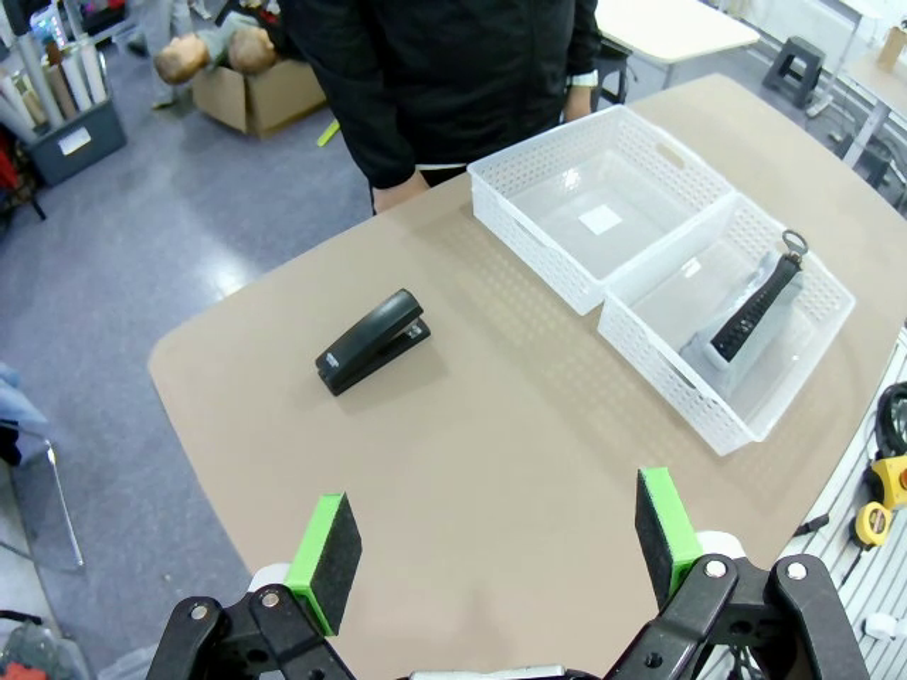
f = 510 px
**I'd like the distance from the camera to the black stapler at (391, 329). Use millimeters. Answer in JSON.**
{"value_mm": 478}

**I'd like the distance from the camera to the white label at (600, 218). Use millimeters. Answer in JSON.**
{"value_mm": 635}

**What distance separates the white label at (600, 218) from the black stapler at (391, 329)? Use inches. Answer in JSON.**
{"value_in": 12.9}

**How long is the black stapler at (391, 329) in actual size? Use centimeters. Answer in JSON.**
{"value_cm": 11.4}

